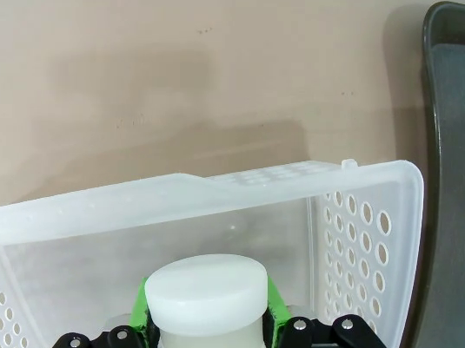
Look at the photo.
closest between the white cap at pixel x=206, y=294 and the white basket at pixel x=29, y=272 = The white cap
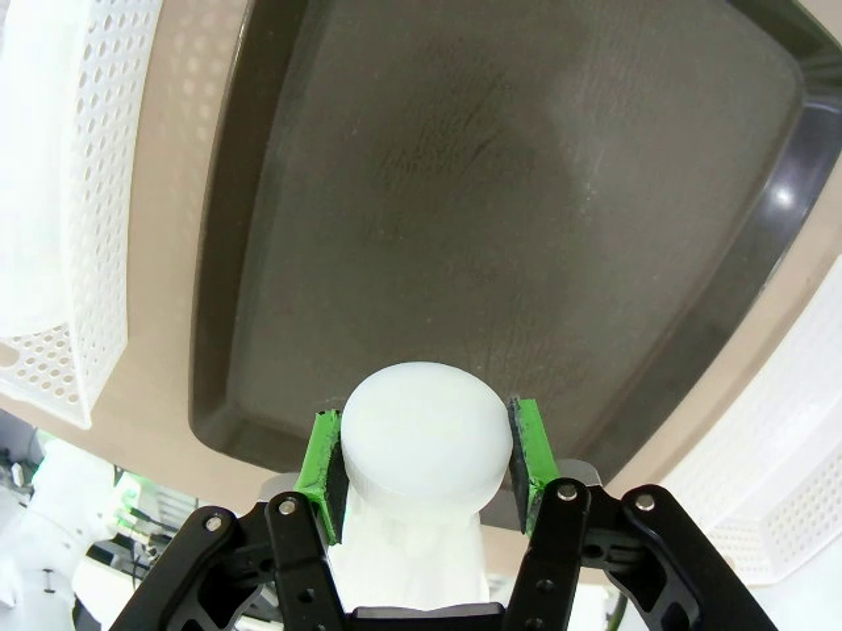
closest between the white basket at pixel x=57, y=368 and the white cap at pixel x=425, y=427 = The white cap
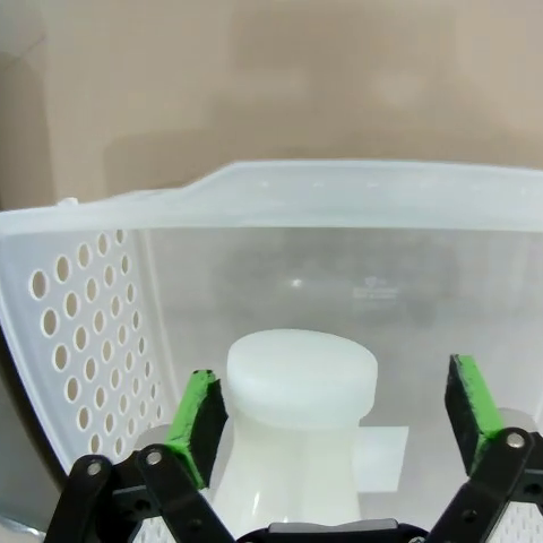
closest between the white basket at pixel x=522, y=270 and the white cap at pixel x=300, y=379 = The white cap
